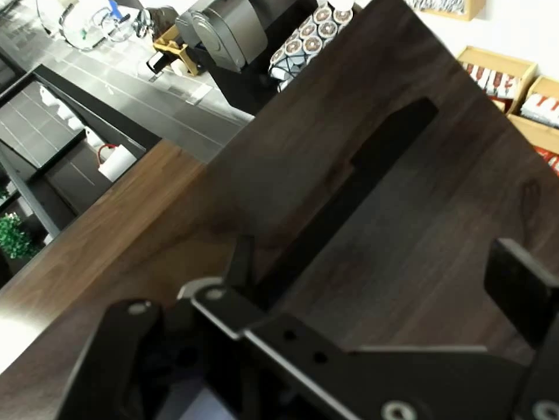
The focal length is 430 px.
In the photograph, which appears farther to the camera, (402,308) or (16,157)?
(16,157)

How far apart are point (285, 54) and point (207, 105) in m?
0.62

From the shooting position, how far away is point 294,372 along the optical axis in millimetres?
81

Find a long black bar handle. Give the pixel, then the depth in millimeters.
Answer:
(325,224), 181 millimeters

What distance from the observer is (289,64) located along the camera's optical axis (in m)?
1.17

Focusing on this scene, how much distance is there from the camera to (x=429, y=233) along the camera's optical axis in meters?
0.19

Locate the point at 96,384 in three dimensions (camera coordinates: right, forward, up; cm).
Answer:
(-3.5, 8.4, -3.4)

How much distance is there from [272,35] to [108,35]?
4.321ft

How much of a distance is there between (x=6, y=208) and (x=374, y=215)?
1600 millimetres

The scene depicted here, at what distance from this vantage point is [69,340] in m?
0.16

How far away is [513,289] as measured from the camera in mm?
140

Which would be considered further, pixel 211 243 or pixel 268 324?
pixel 211 243

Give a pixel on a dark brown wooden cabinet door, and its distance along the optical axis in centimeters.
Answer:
[456,192], 19.1 centimeters

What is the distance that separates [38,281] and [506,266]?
3.217ft

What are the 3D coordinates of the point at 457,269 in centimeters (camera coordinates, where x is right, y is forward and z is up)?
(8.0, 19.1, -2.7)

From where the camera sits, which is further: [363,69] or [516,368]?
[363,69]

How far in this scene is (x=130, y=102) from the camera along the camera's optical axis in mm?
1890

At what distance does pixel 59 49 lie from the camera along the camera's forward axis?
2.52m

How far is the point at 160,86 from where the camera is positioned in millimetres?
1864
